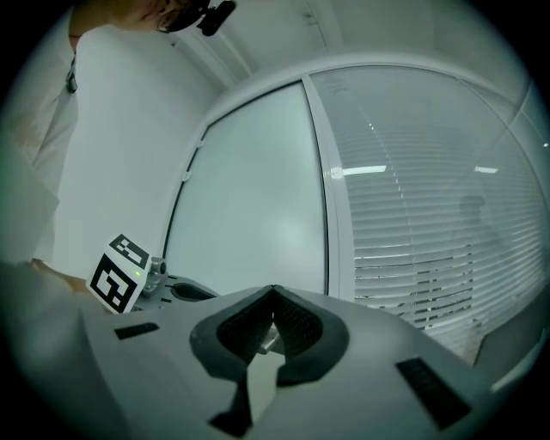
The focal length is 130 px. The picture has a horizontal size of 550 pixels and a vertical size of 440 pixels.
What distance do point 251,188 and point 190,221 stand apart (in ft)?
1.33

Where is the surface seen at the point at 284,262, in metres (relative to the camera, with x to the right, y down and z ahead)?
(0.028, 0.116, 0.349)

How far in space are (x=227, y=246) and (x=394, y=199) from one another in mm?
534

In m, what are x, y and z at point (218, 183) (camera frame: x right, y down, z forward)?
(-0.277, -0.183, 0.598)

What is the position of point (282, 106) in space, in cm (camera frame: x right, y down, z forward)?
(4.1, -63.5, 58.8)

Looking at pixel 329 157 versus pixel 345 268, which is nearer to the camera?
pixel 345 268

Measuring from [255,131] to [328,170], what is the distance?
0.50m

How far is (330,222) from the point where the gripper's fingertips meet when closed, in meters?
0.24

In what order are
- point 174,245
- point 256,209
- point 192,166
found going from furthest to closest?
point 192,166, point 174,245, point 256,209

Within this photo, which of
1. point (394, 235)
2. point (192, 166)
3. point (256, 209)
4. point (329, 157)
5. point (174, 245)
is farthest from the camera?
point (192, 166)

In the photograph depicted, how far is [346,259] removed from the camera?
0.836 feet

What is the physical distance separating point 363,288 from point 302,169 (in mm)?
381

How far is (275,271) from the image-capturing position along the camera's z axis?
35.3cm

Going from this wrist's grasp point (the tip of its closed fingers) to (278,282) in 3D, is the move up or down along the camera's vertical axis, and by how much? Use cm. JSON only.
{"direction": "down", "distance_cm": 11.8}

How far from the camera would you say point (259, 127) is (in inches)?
23.75

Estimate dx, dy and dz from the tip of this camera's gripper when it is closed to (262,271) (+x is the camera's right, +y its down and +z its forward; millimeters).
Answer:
(-30, 97, 263)

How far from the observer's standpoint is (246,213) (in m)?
0.46

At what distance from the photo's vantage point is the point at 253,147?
0.57m

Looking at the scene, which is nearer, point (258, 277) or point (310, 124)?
point (258, 277)

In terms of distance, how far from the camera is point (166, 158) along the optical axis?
2.951ft

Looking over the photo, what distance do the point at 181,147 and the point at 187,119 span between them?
390 millimetres

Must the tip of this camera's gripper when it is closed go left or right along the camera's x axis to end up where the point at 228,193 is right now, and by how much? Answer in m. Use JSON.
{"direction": "left", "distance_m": 0.196}

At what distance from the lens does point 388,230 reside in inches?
9.61

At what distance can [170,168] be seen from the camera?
0.94m

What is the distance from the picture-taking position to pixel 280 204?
0.41m

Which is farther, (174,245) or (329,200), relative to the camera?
(174,245)

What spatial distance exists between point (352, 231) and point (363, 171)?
175 mm
